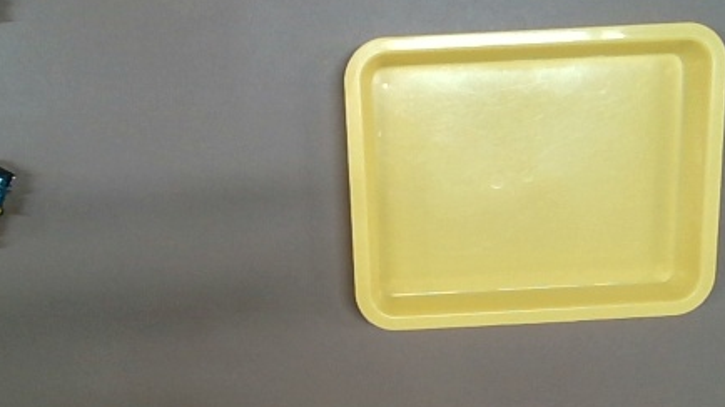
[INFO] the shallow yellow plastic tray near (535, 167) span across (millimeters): 330
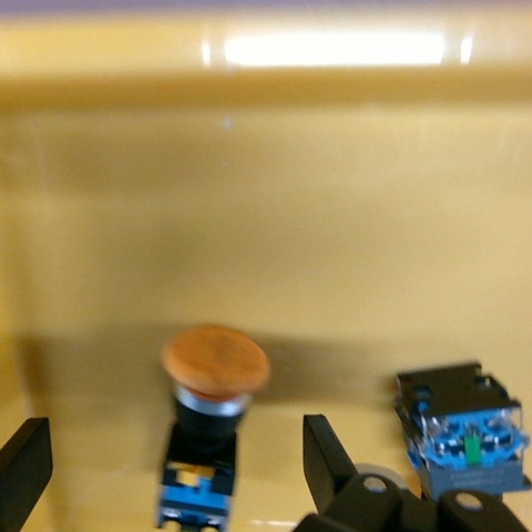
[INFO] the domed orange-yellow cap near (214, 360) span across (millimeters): 36
